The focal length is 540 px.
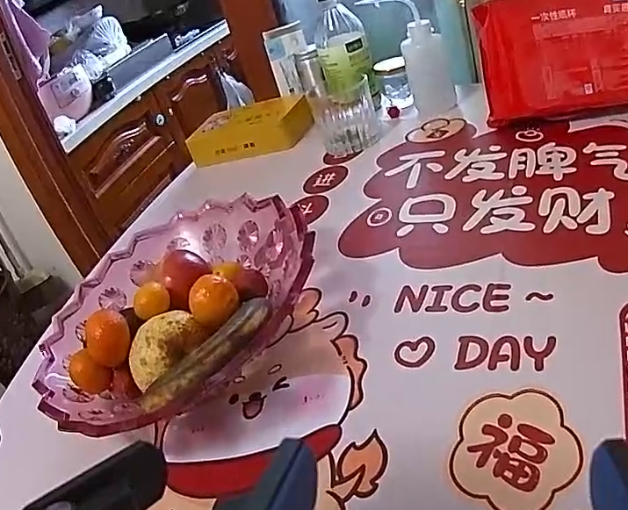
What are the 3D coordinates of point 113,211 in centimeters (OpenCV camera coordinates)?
(-63.4, -14.2, 160.3)

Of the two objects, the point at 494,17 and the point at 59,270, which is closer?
the point at 494,17

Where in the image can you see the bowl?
[99,308]

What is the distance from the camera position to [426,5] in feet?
2.526

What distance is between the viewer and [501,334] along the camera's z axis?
0.366 m

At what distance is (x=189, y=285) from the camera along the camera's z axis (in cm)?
46.8

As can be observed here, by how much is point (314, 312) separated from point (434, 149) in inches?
11.07

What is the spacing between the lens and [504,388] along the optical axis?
0.328m

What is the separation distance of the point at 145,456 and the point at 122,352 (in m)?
0.278

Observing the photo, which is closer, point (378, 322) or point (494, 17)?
point (378, 322)

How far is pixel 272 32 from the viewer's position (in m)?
0.834

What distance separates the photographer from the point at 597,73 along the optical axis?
0.541 m

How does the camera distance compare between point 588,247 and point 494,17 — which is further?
point 494,17

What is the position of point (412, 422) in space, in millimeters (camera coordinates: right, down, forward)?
(62, 109, 334)

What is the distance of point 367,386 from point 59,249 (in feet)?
4.472

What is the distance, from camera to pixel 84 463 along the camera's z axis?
0.415 m

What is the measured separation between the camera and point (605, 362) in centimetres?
31.2

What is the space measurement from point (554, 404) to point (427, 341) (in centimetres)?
11.1
